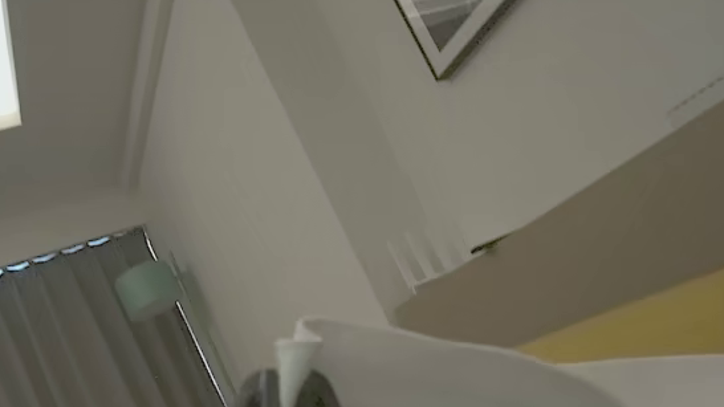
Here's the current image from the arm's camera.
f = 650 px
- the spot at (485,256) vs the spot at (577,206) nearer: The spot at (577,206)
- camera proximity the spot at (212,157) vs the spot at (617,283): The spot at (617,283)
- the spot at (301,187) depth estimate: 1.9 meters
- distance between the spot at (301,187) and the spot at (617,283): 1.0 meters
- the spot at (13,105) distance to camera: 2.5 meters
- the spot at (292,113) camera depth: 1.9 meters
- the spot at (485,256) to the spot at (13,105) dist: 2.0 meters
